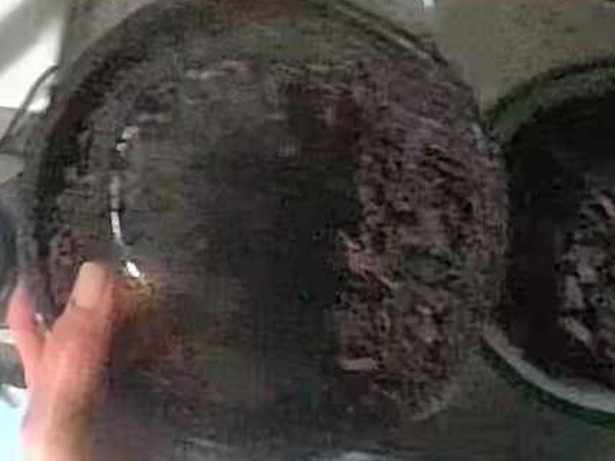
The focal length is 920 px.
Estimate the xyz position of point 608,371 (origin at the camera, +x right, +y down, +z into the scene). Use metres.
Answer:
(0.153, 0.071, 0.502)

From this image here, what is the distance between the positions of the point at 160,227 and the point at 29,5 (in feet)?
0.708

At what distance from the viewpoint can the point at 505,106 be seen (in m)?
0.494

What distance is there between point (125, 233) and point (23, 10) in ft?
0.691

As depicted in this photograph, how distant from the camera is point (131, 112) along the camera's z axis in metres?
0.409

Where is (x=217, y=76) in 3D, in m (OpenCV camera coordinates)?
(-0.041, -0.071, 0.419)

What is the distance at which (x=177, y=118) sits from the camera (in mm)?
421

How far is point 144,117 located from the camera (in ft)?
1.379

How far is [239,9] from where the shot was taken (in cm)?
38.9

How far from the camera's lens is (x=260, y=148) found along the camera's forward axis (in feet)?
1.393

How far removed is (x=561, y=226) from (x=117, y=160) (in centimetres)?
23.8

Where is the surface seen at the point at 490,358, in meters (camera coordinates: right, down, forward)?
(0.095, 0.066, 0.506)

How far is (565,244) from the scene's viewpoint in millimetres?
503

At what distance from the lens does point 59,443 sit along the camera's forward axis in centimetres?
31.7

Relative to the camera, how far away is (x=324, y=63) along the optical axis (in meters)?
0.401

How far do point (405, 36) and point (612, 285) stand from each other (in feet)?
0.730
